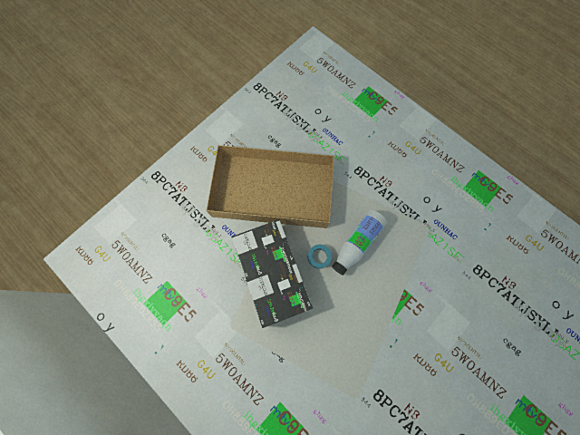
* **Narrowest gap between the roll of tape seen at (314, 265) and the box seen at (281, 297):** 30 millimetres
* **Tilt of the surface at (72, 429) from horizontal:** 90°
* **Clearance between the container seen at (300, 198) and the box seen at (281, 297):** 6 millimetres
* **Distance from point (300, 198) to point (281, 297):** 231 millimetres
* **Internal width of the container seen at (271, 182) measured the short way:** 149 millimetres
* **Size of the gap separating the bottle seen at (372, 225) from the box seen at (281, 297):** 69 millimetres
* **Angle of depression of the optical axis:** 75°
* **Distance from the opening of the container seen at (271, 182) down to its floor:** 47 millimetres
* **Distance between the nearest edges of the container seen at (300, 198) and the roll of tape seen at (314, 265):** 40 millimetres
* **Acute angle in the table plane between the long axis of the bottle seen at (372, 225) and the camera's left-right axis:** 52°
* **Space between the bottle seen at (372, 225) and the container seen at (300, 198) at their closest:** 49 millimetres
